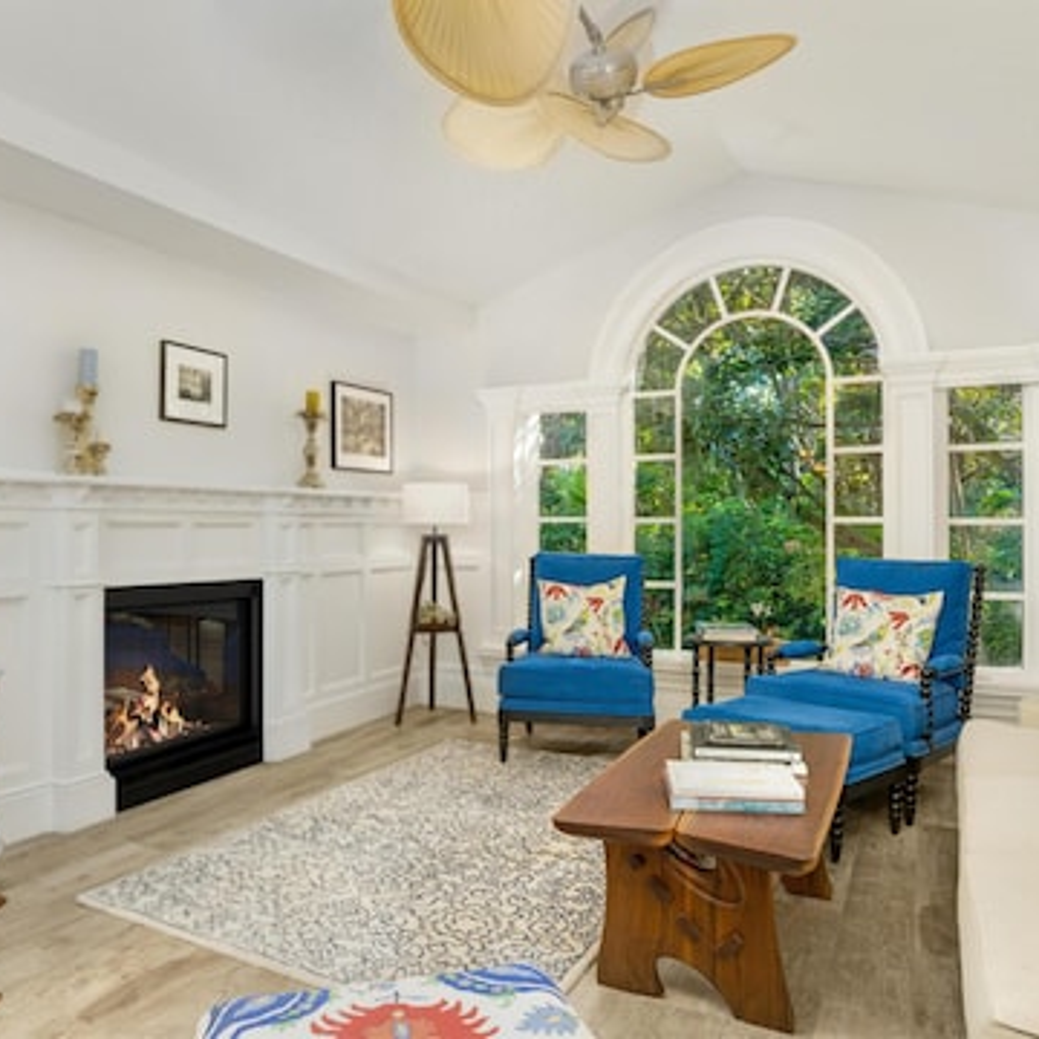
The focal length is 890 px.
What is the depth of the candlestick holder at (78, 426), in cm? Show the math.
Edge pixels: (77, 387), (94, 477)
Actual size ≈ 36.6 cm
Size in the image = √((94 − 77)² + (477 − 387)²) = 92 px
Depth = focal length × actual size ÷ size in the image = 890 × 36.6 ÷ 92 = 354.1 cm
